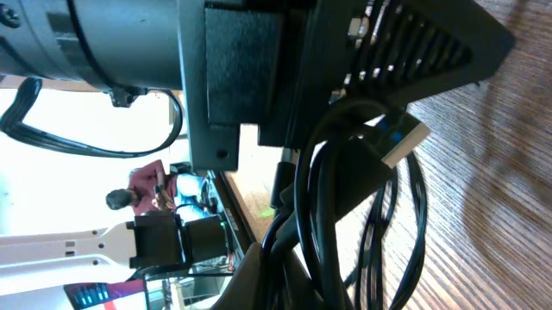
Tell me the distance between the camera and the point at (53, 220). 2878 millimetres
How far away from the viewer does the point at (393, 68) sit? 91 millimetres
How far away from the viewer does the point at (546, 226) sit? 112 millimetres
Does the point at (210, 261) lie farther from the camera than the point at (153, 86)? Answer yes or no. yes
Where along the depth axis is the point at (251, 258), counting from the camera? 79 millimetres
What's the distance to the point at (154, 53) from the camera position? 77 millimetres
